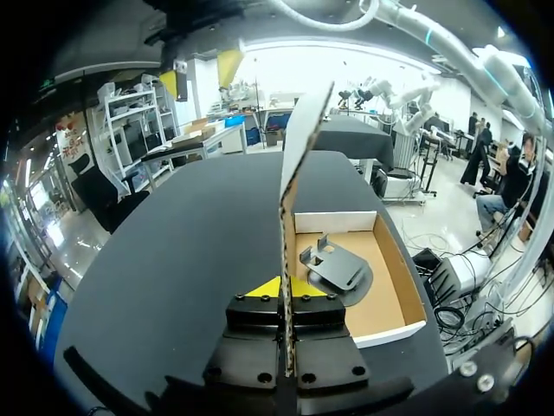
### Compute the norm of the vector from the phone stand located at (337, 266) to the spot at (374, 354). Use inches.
5.2 in

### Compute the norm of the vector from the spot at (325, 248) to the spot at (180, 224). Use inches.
12.3 in

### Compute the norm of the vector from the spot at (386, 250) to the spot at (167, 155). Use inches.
62.4 in

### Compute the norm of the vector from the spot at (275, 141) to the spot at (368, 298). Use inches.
154.2 in

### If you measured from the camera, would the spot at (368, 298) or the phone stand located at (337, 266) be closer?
the spot at (368, 298)

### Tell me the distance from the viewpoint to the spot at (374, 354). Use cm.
14.0 cm

